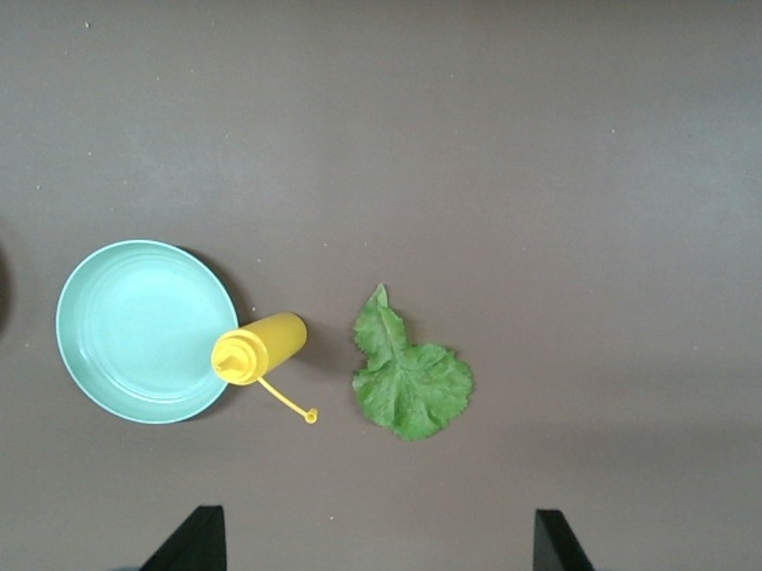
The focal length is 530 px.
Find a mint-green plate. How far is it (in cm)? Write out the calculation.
Position in the image: (145, 312)
Edges: (128, 418), (160, 243)
Span in the image = sqrt((160 - 128)**2 + (418 - 243)**2) = 178 px
Physical span ~ 19.7 cm
Depth = focal length * physical span / span in the image = 530 * 19.7 / 178 = 58.7 cm
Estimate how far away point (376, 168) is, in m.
0.546
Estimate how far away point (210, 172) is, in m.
0.553
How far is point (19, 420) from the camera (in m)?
0.606
